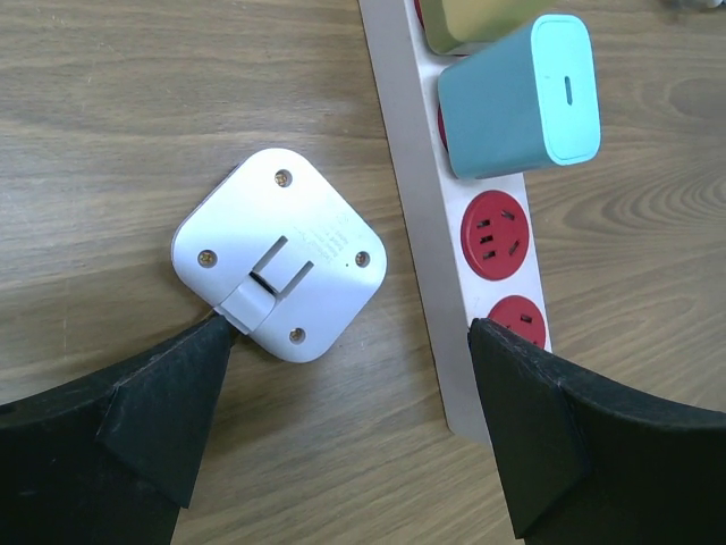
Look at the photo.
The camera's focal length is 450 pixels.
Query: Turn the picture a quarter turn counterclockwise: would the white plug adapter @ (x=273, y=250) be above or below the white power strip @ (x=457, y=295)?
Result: below
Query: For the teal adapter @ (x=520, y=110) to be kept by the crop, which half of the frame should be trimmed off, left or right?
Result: left
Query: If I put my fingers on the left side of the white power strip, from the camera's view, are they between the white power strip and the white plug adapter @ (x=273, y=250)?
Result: yes
